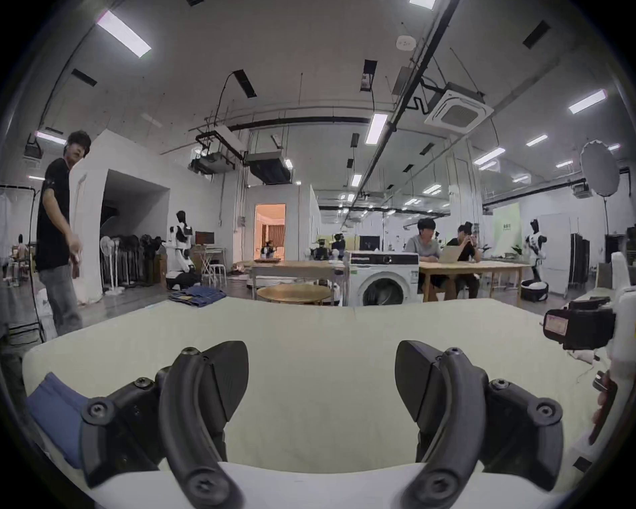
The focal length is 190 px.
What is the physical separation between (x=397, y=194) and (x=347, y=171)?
271.0cm

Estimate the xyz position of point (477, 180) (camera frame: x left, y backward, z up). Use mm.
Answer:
(-5781, -4999, 2694)

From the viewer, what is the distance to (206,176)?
5393mm

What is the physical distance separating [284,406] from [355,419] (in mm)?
135

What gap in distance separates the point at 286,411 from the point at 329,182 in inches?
360.54

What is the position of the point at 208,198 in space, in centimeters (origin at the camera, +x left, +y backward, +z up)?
(350.5, -532.9, 181.2)

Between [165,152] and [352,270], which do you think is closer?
[352,270]

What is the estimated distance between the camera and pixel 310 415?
0.26m

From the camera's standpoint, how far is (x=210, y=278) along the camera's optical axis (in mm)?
3974

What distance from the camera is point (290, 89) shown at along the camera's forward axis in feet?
12.04

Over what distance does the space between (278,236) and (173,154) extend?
482.1cm

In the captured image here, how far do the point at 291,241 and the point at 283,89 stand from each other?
4.71m

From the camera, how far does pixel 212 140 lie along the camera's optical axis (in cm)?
438.1

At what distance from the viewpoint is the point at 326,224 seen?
28.023ft

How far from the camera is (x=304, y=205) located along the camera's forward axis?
6.37 meters

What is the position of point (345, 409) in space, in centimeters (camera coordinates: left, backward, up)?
(-5.2, -28.1, -29.2)

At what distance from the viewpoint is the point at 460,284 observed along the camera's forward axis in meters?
1.90

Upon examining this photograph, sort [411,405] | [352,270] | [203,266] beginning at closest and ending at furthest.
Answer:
[411,405]
[352,270]
[203,266]

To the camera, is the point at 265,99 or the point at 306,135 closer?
the point at 265,99

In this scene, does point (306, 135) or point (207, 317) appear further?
point (306, 135)

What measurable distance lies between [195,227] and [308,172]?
573.3 centimetres

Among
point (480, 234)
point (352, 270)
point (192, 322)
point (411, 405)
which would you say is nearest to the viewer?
point (411, 405)

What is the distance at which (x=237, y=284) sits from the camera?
13.469ft
